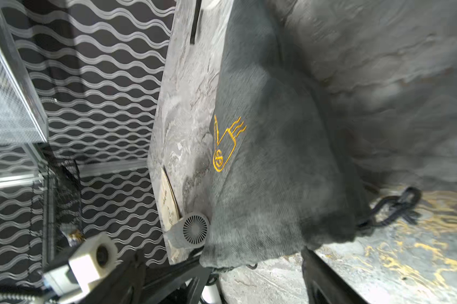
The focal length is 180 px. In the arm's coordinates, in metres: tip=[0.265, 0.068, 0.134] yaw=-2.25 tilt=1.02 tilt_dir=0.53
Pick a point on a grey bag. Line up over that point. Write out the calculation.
Grey bag: pixel (289, 201)
Where the gripper would land: (274, 239)
Gap right in the image ≈ 0.002 m
Gap up in the image ≈ 0.022 m
Image right, in the arm's axes = (cos(yaw), sin(yaw)) = (cos(-2.25), sin(-2.25)) = (-0.628, -0.778)
Image up, in the arm's axes = (-sin(yaw), cos(yaw)) = (0.778, -0.628)
Move = gap right * image right + gap up * image up = 0.002 * (-0.628, -0.778) + 0.022 * (0.778, -0.628) = (0.016, -0.015) m
Target = tip + move = (0.265, 0.068) + (0.016, -0.015) = (0.281, 0.053) m
Length of the move = sqrt(0.016^2 + (-0.015)^2) = 0.022 m
Lined up before moving (within 0.02 m)? 0.022 >= 0.02, so no
